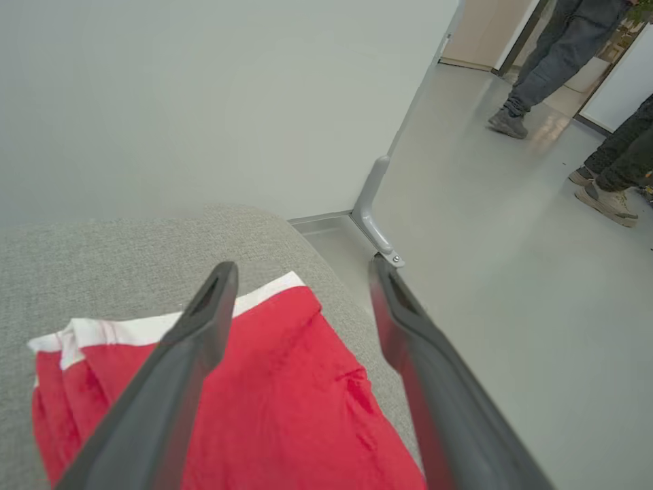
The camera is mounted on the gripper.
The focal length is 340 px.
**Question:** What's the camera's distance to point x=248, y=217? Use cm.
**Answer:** Approx. 33.3 cm

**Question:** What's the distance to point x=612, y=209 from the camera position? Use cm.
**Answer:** Approx. 159.2 cm

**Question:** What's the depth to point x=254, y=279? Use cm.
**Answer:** Approx. 27.0 cm

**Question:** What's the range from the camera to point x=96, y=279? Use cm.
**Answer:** Approx. 21.8 cm

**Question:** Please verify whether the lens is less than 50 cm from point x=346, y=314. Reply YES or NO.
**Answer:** YES

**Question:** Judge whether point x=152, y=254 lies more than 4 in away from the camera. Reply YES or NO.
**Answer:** YES

